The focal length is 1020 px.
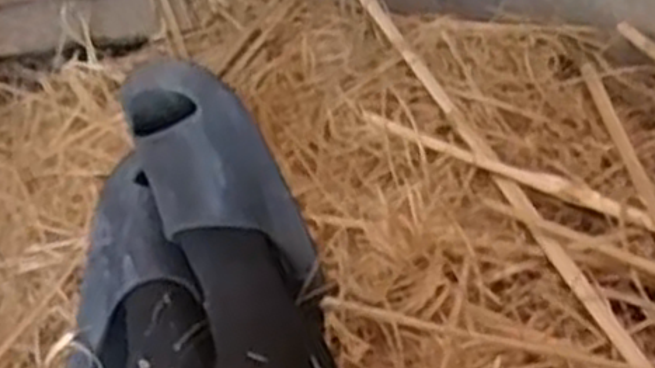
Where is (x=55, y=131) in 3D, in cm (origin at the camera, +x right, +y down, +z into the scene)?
(-32.0, -6.2, 123.1)

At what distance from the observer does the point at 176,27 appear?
53.52 inches

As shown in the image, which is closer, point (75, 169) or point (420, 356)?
point (420, 356)

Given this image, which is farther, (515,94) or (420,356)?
(515,94)

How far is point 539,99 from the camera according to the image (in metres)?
1.075

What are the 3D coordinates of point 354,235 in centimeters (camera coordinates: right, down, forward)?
(2.5, 4.7, 93.6)

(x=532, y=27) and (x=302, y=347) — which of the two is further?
(x=532, y=27)

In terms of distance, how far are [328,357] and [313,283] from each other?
7.2 centimetres

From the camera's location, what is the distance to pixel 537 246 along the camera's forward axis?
936 mm

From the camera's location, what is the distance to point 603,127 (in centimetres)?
103.7

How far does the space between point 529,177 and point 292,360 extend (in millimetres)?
297

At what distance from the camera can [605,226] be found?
0.947 m

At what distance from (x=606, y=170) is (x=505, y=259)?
0.536 ft

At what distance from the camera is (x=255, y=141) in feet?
2.912

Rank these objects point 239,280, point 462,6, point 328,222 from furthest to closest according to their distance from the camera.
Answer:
point 462,6, point 328,222, point 239,280

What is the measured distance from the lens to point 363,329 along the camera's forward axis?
2.968 ft

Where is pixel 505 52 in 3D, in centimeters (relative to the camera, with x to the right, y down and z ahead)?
(19.6, -14.4, 111.5)

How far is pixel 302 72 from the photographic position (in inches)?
46.90

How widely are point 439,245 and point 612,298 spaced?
6.53 inches

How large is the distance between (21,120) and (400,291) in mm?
590

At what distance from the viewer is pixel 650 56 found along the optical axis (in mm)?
1068

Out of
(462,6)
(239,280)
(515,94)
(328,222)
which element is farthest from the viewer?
(462,6)

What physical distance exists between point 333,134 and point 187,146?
24.0cm
